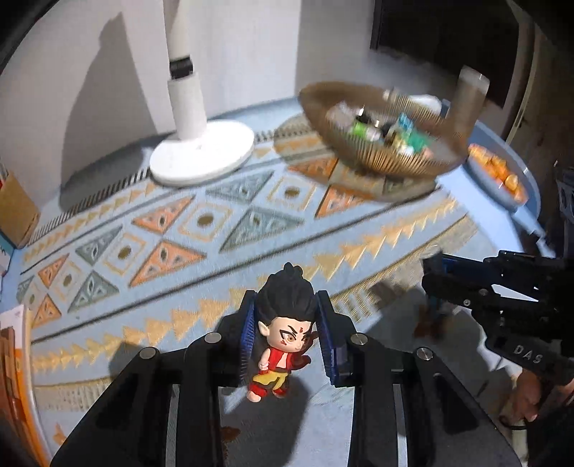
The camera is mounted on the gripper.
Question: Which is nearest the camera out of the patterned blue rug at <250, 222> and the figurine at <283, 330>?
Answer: the figurine

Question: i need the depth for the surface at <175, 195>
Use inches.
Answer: around 9.5 in

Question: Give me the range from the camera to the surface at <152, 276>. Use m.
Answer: around 0.178 m

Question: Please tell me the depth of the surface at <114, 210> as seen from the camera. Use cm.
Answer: around 22.7 cm

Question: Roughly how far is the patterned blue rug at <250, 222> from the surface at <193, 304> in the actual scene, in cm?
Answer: around 9.7 cm

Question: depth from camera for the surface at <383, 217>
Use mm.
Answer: around 227 mm

